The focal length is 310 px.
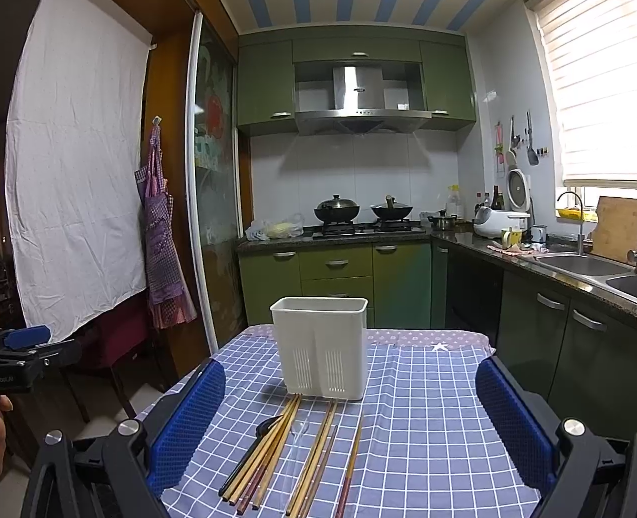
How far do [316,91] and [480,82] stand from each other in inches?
51.88

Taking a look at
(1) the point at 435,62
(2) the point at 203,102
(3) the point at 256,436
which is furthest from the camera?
(1) the point at 435,62

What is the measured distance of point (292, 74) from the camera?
192.8 cm

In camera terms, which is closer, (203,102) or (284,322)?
(284,322)

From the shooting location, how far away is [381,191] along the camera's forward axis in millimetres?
2435

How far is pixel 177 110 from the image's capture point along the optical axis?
134.3 cm

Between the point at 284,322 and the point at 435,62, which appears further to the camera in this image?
the point at 435,62

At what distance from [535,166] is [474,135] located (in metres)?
0.697

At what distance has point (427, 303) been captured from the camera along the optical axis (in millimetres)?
2034

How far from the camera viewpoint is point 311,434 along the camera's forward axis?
38.9cm

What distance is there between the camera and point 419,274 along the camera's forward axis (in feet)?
6.523

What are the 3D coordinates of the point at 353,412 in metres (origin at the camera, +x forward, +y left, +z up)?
(0.433, -0.051, -0.236)

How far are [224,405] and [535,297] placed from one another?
3.179ft

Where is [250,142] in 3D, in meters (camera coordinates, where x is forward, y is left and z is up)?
(2.387, 0.575, 0.964)

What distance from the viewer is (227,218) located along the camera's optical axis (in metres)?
1.938

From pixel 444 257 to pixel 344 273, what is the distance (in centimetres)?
64.9

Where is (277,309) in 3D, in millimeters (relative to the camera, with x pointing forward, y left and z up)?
(496, 68, -82)

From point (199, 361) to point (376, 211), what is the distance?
1.551 metres

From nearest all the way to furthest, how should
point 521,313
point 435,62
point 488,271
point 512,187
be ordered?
point 521,313 → point 488,271 → point 512,187 → point 435,62

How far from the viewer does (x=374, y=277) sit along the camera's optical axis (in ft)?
6.568

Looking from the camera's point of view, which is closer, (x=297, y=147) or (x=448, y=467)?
(x=448, y=467)

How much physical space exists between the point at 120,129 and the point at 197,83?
0.478m

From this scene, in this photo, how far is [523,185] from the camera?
1463 millimetres
